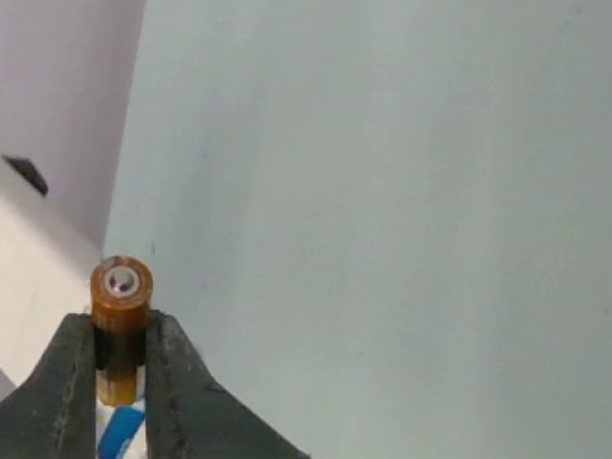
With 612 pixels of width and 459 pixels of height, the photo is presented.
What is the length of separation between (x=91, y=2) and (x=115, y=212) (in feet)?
0.877

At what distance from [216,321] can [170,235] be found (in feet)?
0.379

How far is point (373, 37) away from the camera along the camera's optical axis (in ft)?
2.155

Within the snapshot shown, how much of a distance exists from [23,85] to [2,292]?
69.3 centimetres

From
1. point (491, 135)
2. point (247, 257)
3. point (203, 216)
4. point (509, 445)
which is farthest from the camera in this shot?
point (203, 216)

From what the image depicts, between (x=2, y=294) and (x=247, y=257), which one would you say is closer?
(x=2, y=294)

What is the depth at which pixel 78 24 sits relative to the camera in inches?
35.51

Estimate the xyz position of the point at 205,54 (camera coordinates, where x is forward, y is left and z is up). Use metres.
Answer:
(0.799, 0.102, 0.176)

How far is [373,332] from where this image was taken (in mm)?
592

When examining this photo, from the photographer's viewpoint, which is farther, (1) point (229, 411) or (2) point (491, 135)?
(2) point (491, 135)

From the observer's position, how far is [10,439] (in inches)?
3.26

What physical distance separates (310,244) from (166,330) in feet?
1.704

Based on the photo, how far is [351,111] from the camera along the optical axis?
0.654 metres

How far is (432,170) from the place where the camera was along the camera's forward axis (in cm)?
59.2

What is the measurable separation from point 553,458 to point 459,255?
0.458ft

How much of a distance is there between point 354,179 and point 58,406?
1.803 feet

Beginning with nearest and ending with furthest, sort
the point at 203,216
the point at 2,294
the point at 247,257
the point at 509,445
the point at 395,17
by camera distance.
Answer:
the point at 2,294 → the point at 509,445 → the point at 395,17 → the point at 247,257 → the point at 203,216

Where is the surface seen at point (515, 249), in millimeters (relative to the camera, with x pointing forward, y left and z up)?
(540, -127, -13)

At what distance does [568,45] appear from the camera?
1.801ft

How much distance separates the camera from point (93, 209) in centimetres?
90.9

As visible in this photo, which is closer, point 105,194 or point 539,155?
point 539,155

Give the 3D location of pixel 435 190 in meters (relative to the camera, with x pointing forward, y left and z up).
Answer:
(0.587, -0.086, 0.027)

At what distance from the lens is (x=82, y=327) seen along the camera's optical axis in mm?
131
